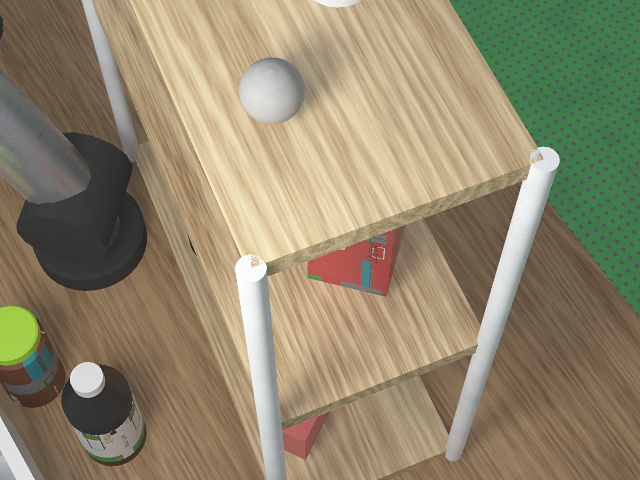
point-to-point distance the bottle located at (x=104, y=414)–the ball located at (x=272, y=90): 51cm
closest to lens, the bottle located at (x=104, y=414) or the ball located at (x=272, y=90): the ball
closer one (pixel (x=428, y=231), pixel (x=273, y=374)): pixel (x=273, y=374)
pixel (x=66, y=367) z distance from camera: 124cm
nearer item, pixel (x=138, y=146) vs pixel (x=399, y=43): pixel (x=399, y=43)
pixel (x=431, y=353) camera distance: 94cm
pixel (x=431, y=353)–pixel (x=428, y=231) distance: 11cm
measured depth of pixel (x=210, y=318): 125cm
